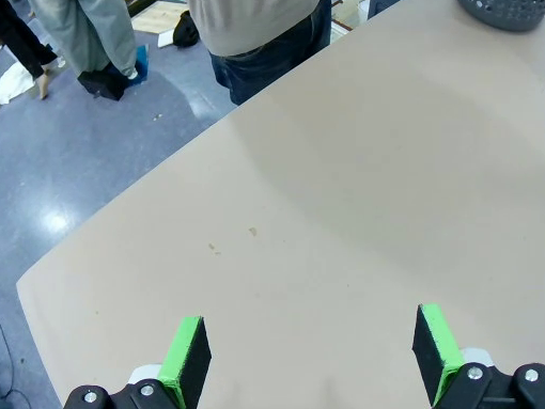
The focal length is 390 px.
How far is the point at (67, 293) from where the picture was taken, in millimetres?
508 millimetres
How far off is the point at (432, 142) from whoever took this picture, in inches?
19.8 inches
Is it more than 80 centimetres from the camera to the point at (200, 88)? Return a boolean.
True
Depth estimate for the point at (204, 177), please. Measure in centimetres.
54.6 centimetres
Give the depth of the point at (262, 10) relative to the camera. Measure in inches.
24.9 inches
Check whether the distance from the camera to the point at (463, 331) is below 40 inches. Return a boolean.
True
